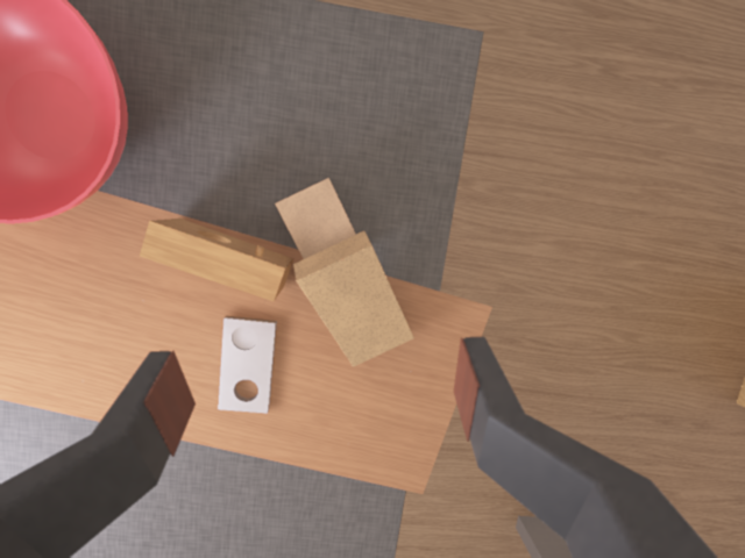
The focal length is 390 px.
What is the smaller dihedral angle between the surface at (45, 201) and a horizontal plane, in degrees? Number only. 55
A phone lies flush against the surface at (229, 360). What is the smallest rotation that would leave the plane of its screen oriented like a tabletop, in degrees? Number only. 0
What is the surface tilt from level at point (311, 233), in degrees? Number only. 0
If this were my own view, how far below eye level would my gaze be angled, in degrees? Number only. 78
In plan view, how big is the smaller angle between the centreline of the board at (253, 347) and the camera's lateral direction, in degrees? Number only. 83
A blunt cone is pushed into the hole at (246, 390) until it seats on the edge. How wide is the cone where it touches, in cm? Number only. 3
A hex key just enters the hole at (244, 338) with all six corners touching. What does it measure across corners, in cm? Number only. 3
